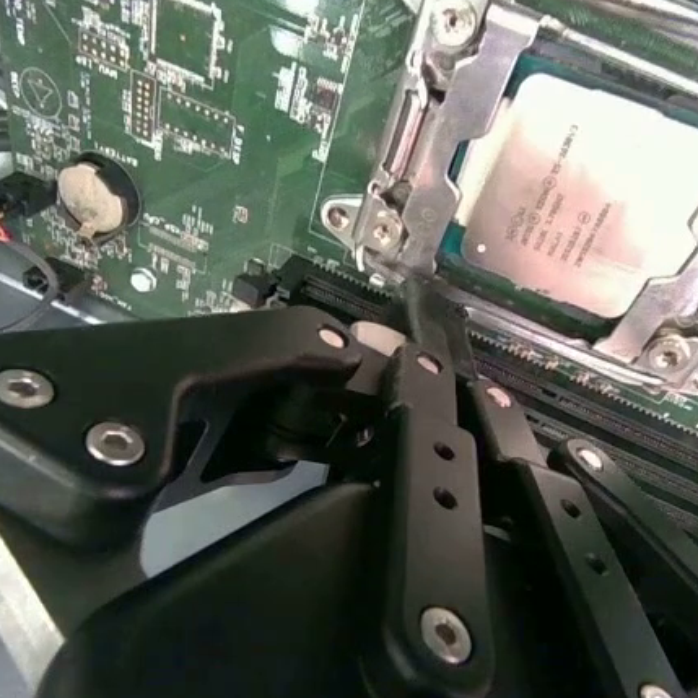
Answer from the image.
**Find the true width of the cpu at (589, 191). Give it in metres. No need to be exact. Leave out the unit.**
0.04

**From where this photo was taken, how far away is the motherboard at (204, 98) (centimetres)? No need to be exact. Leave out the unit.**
15

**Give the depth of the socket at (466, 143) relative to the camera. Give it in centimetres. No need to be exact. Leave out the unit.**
13

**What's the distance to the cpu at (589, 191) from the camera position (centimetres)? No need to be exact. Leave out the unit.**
13

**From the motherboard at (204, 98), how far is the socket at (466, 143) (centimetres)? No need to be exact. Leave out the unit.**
6

